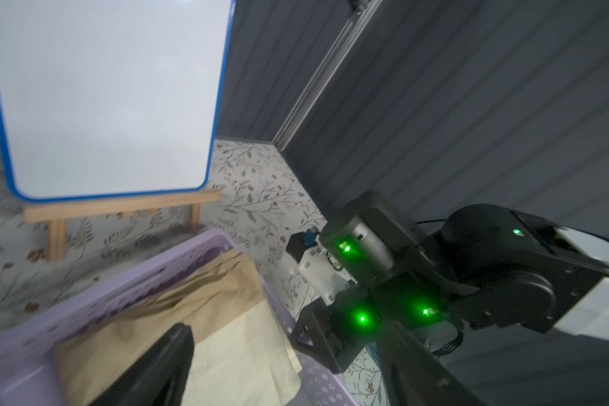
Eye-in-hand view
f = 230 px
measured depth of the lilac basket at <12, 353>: 7.2 inches.
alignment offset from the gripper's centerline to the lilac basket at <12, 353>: 8.6 inches to the left and 3.8 inches down.
